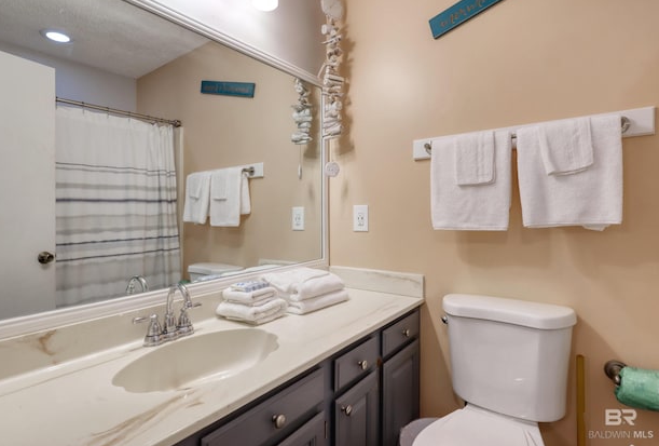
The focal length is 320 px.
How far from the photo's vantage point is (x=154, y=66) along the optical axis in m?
1.16

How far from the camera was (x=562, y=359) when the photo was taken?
1.09 m

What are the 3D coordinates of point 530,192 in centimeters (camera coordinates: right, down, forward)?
(70, -11, 113)

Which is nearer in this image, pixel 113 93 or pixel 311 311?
pixel 113 93

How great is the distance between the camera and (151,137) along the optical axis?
117 centimetres

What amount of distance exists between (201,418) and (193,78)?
121 centimetres

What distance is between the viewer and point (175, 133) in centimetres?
123

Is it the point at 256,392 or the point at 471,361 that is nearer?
the point at 256,392

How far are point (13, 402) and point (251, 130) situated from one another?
1.24m

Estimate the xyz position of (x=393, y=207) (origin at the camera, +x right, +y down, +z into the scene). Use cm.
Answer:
(31, -7, 157)

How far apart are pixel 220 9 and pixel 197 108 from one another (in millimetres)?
401

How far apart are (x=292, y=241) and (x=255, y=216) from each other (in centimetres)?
25

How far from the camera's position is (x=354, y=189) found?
1716 mm

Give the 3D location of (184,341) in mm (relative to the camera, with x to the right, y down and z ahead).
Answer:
(-461, 379, 1036)

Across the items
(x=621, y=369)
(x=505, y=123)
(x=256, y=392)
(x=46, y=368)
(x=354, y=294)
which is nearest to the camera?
(x=256, y=392)

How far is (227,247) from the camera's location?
1435mm

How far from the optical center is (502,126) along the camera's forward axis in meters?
1.29

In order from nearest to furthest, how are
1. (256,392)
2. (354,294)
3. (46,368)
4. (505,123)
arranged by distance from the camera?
1. (256,392)
2. (46,368)
3. (505,123)
4. (354,294)

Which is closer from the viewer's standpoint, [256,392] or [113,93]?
[256,392]

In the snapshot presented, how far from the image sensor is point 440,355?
4.75 ft

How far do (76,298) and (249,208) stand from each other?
0.77 m

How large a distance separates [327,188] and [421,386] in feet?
3.62

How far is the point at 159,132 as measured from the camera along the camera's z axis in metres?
1.18
